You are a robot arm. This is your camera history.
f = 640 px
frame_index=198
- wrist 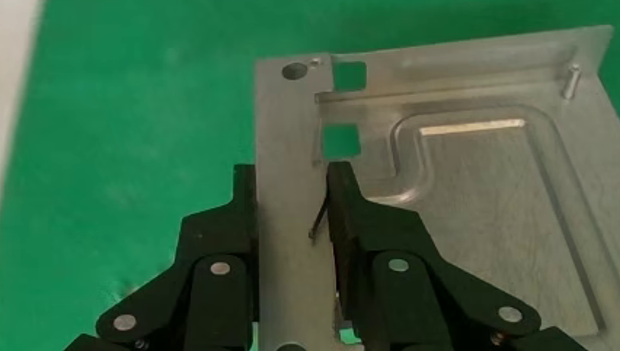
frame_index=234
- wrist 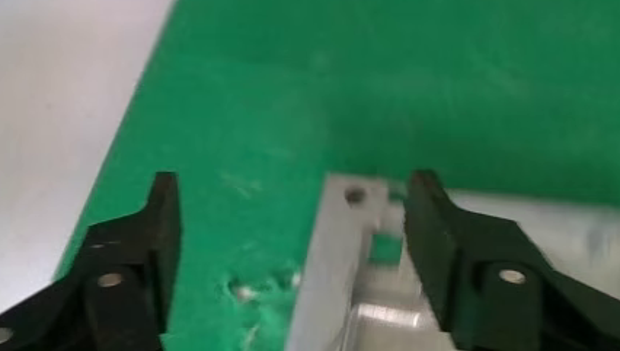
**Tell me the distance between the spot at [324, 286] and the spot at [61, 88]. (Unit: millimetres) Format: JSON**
{"estimate_mm": 291}

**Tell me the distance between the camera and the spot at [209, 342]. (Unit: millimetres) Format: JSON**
{"estimate_mm": 229}

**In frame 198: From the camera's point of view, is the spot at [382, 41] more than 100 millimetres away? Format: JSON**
{"estimate": true}

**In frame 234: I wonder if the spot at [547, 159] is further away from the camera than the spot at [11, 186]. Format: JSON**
{"estimate": false}

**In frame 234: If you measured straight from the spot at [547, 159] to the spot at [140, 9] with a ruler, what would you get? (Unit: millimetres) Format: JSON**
{"estimate_mm": 328}

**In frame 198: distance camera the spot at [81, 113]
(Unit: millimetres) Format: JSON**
{"estimate_mm": 292}

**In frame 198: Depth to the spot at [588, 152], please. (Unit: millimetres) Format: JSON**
{"estimate_mm": 201}

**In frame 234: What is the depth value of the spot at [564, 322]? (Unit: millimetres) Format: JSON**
{"estimate_mm": 119}

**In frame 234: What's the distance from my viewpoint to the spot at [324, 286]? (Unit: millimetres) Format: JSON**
{"estimate_mm": 232}

